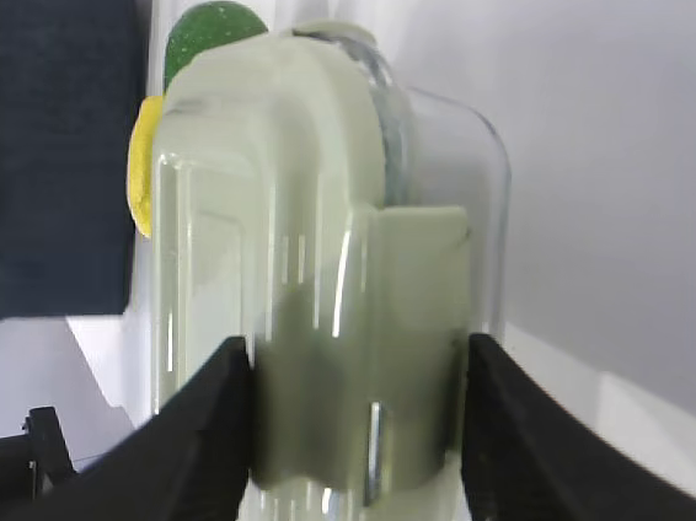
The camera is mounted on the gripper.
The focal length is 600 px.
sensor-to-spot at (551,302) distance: 13.6 cm
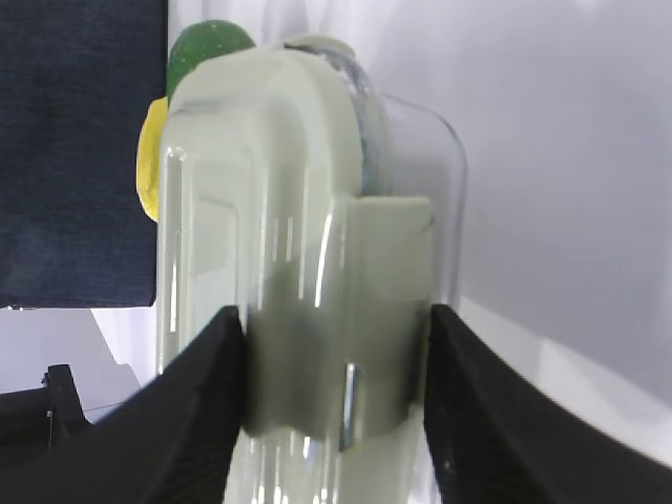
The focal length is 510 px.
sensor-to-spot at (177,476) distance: 6.7 cm
